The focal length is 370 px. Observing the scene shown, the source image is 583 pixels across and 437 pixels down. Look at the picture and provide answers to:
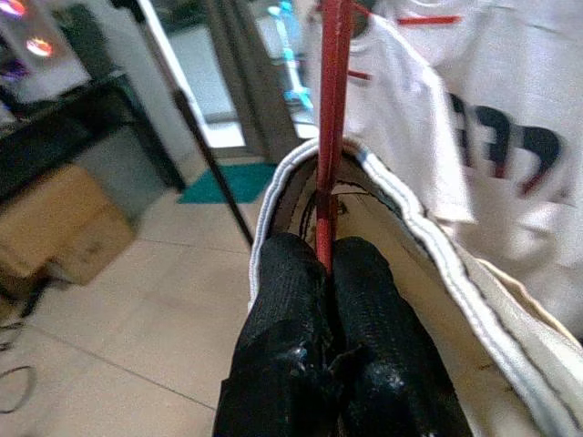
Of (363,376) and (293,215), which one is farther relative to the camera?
(293,215)

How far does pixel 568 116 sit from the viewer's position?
0.998 ft

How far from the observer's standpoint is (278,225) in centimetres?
11.2

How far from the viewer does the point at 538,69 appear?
0.312 m

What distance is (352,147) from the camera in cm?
10.1

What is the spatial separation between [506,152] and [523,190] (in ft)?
0.147

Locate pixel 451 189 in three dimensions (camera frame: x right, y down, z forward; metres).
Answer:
(0.162, -0.025, 0.369)

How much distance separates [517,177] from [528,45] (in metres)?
0.129

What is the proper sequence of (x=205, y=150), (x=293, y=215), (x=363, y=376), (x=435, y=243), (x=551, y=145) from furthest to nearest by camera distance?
(x=205, y=150) → (x=551, y=145) → (x=293, y=215) → (x=435, y=243) → (x=363, y=376)

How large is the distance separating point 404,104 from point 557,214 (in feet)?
0.619

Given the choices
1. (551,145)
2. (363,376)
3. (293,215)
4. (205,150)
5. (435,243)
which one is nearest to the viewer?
(363,376)

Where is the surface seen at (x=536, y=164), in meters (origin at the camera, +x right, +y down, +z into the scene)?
(0.239, -0.049, 0.354)

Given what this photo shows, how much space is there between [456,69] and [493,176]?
123 mm

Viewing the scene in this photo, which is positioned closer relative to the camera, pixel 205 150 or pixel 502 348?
pixel 502 348

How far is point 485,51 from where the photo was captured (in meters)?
0.347

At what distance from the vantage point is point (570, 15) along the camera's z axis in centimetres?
28.3

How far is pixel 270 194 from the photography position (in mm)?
113

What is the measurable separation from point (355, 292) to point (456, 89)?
1.267ft

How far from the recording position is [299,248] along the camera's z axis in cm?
8.1

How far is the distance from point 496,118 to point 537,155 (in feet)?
0.173

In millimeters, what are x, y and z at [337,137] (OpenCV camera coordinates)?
(10, -17, 83)

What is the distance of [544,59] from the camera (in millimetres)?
305
